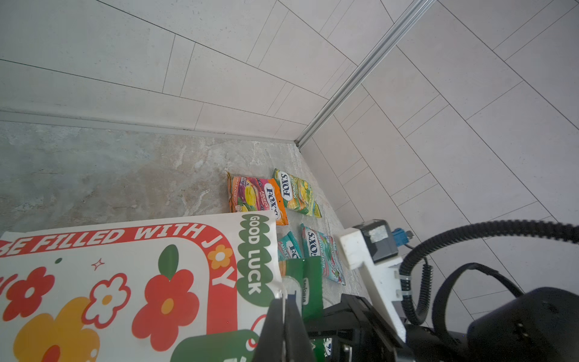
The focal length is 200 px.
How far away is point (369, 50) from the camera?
65.0 cm

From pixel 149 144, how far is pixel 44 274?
0.357 m

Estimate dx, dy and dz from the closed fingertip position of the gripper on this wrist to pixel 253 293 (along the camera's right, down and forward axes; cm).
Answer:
(-1.9, 1.9, 5.6)

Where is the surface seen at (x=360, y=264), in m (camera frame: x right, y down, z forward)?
(0.076, 0.064, 0.190)

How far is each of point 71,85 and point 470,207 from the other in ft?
3.064

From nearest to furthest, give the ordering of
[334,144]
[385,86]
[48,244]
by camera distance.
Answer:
1. [48,244]
2. [385,86]
3. [334,144]

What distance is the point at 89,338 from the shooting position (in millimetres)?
131

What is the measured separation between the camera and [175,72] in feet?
1.395

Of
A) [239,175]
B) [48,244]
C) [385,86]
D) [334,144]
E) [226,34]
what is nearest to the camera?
[48,244]

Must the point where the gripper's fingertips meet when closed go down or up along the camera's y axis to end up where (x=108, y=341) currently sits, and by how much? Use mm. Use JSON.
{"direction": "down", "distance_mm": 39}

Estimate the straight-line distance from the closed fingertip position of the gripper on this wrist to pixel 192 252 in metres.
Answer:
0.099

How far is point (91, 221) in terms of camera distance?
12.47 inches

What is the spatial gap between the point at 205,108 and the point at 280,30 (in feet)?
0.829

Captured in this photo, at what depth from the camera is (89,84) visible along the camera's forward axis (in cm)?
36.8

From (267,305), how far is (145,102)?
0.489m

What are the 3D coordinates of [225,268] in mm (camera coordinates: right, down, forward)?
(-43, 56, 159)

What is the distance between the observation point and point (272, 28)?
0.447m

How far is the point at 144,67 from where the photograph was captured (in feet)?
1.278

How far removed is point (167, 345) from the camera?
5.20 inches

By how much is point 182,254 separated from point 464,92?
2.449 feet

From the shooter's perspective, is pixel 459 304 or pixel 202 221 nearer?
pixel 202 221

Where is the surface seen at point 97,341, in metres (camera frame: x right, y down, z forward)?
(-0.118, 0.090, 0.131)

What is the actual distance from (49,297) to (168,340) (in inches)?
3.59

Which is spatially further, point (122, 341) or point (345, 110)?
point (345, 110)

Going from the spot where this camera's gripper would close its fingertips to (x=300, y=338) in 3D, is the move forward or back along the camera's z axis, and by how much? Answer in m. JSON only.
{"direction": "back", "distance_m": 0.030}

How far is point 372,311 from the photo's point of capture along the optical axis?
0.628 feet
